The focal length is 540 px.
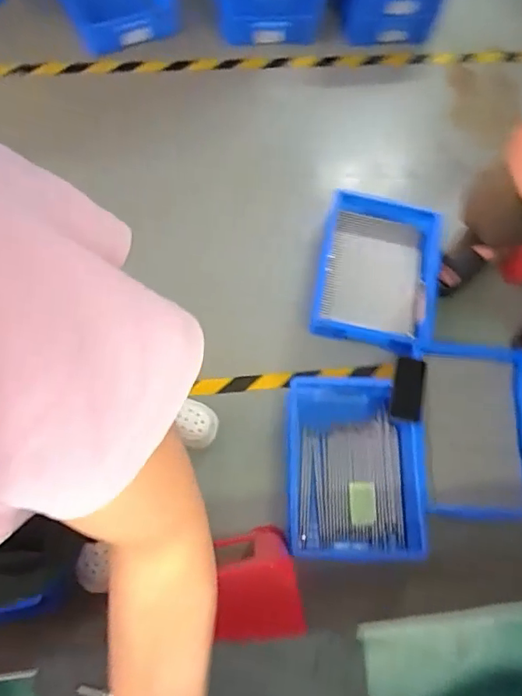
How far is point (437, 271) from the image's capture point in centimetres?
144.5

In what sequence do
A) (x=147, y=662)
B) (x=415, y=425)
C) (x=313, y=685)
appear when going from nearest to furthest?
(x=147, y=662)
(x=313, y=685)
(x=415, y=425)

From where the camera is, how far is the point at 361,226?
4.827ft

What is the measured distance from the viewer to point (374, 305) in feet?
4.722

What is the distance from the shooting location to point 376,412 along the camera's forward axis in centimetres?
134.8

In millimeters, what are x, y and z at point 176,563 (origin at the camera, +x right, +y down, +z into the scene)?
(-48, 123, 306)

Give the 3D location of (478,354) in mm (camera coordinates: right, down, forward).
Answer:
(545, 17, 1345)

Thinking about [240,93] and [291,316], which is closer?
[291,316]

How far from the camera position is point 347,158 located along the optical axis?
1673 mm

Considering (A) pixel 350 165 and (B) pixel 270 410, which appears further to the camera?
(A) pixel 350 165

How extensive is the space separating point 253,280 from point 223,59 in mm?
670

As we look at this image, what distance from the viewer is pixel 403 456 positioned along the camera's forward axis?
1.238 meters

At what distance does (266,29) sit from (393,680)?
63.35 inches

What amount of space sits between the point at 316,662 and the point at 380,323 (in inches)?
39.69

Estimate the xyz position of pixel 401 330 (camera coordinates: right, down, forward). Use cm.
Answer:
(37.2, -4.6, 142.4)

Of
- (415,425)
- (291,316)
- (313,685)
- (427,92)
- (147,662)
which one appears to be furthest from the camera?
(427,92)

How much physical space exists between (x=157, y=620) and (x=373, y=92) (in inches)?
64.53

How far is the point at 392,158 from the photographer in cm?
164.2

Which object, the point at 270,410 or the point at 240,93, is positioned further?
the point at 240,93

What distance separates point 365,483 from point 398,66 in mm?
1263

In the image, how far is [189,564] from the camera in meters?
0.308

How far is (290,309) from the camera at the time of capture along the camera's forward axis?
144.3cm

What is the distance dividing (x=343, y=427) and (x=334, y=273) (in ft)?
1.349
